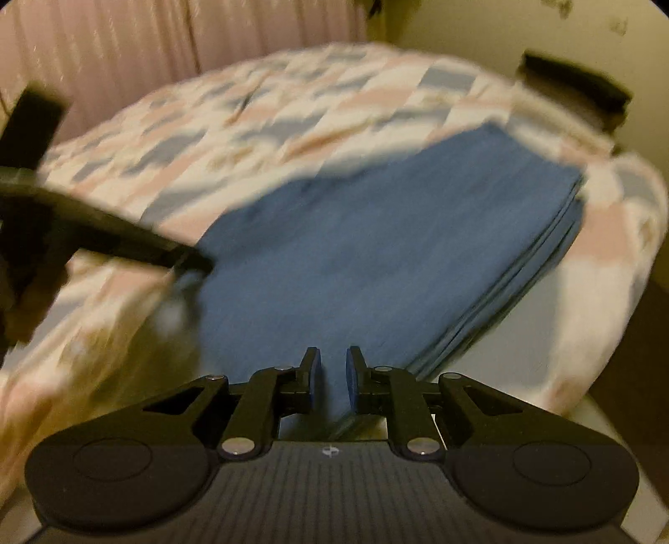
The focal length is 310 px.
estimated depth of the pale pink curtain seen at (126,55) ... 1.063 meters
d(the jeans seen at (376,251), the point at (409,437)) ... 0.205 meters
